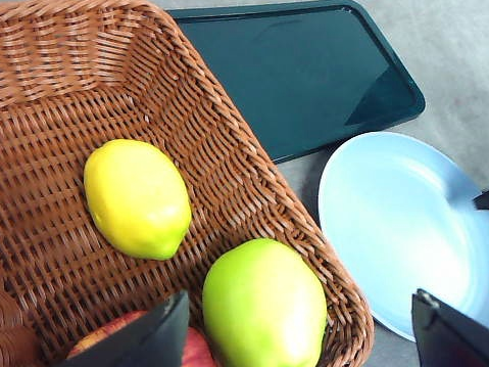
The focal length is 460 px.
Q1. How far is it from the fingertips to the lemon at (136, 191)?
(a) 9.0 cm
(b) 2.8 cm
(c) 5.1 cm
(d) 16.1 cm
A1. d

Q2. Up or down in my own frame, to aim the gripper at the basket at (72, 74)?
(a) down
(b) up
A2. b

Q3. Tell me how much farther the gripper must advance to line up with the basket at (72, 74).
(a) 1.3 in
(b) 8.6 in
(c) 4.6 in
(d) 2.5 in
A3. b

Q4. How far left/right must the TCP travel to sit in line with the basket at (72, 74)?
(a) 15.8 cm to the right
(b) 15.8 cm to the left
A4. b

